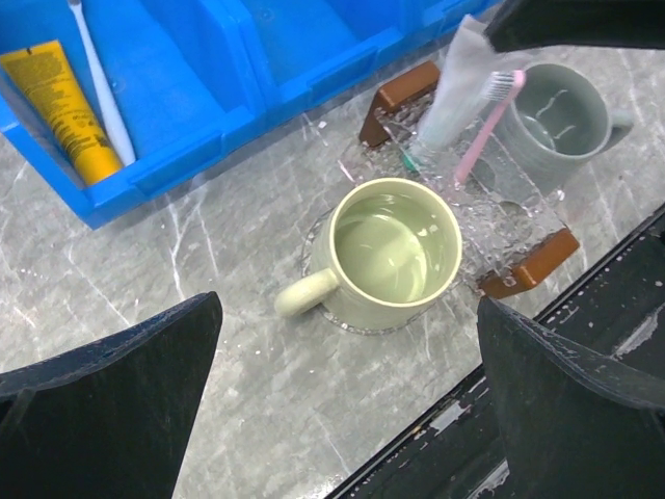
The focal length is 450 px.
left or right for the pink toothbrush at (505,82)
right
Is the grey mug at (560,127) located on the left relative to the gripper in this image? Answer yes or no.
no
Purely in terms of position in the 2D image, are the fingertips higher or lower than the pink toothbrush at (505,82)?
lower
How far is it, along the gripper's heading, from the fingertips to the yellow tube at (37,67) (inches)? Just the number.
10.0
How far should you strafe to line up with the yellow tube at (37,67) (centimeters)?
25.8 left
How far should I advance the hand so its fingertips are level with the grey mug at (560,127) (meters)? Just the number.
0.282
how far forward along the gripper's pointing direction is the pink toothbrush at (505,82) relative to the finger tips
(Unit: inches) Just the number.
5.2
